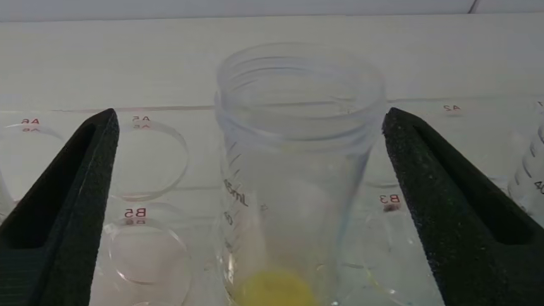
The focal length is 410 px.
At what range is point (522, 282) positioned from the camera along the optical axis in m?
0.076

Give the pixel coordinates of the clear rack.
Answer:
(149, 209)

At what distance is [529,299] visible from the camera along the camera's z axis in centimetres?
7.3

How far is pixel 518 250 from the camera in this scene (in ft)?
0.273

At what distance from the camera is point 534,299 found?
0.073 m
